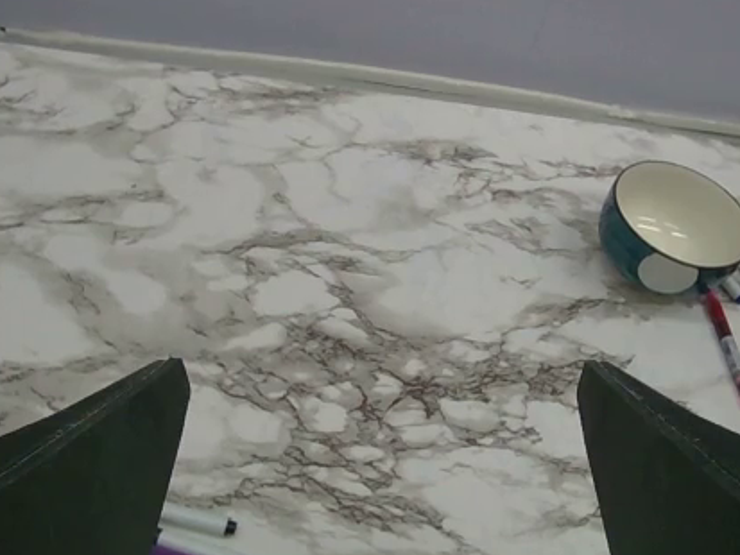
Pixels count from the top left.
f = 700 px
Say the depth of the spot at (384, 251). about 532 mm
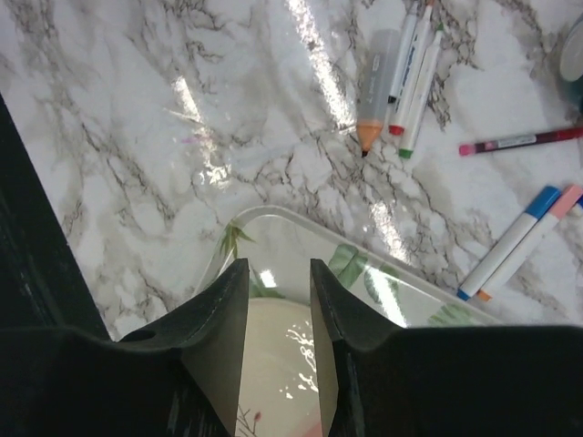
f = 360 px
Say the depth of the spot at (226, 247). about 333 mm
